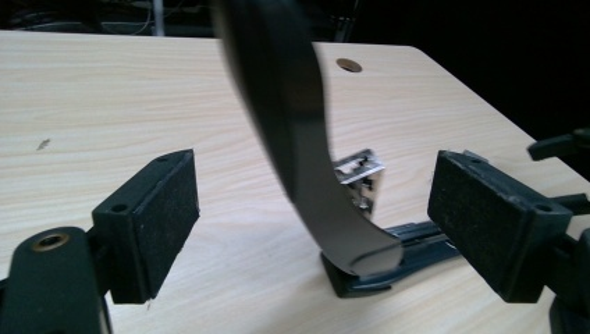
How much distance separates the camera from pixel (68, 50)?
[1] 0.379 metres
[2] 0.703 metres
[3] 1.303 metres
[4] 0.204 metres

[1]

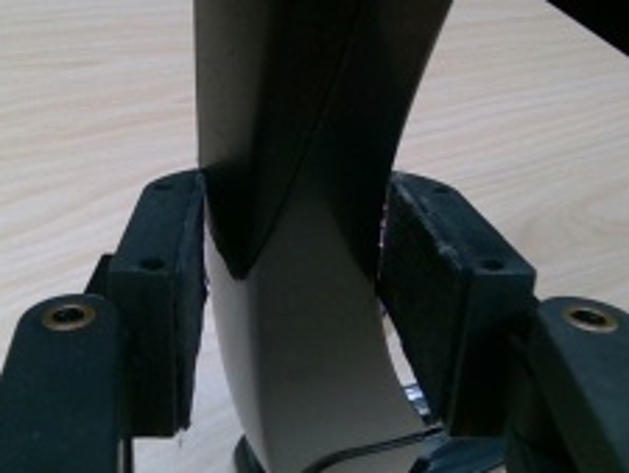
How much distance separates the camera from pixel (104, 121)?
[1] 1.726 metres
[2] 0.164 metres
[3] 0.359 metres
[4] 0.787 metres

[3]

